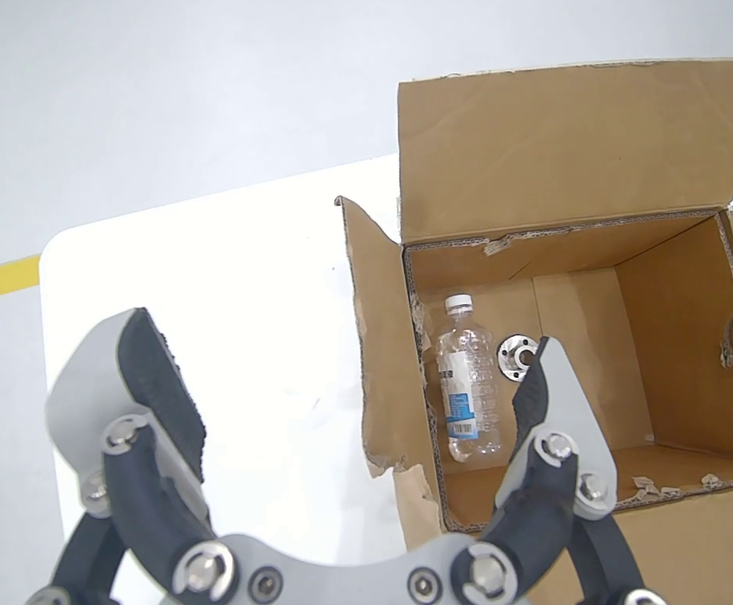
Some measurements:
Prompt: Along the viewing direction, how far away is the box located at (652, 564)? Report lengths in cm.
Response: 26 centimetres.

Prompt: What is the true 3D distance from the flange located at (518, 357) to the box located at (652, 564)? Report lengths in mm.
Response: 240 millimetres.

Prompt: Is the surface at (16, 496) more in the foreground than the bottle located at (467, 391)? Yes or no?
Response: No.

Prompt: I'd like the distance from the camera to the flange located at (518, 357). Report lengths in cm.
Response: 46 centimetres.

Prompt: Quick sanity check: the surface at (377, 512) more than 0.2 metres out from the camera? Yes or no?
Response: Yes.

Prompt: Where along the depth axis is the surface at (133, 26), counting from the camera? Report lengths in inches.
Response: 51 inches.

